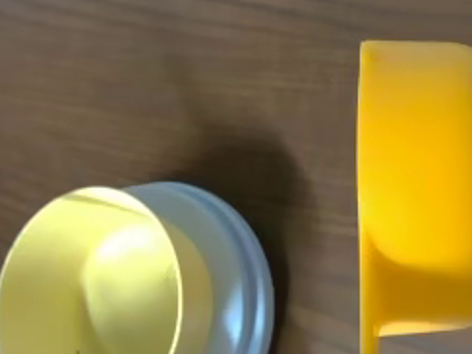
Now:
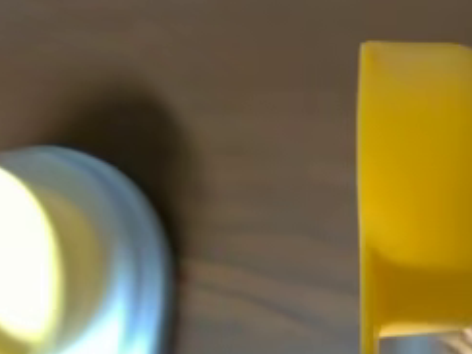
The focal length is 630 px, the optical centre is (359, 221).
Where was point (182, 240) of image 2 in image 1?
[291, 287]
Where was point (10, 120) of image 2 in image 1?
[140, 150]
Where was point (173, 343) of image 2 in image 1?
out of view
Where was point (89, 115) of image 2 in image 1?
[216, 153]
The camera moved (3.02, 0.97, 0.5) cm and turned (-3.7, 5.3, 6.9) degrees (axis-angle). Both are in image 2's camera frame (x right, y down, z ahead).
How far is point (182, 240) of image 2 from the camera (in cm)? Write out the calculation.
In image 1: (291, 287)
Lens distortion: small
With the camera's turn undone = (291, 287) rotated by (3.7, -5.3, -6.9) degrees = (238, 258)
Shift in x = 238 - 182 = 56 px
Pixels from centre = 238 - 359 = -121 px
Depth = (focal length * move right - pixels from centre * move ahead) / shift = (630 * 3.02 - (-121) * 0.5) / 56 = (1902.6 - (-60.5)) / 56 = 1963.1 / 56 = 35.1 cm
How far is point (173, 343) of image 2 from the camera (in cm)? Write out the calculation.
In image 1: out of view, so can't triangulate
Depth by eye: about 35.0 cm
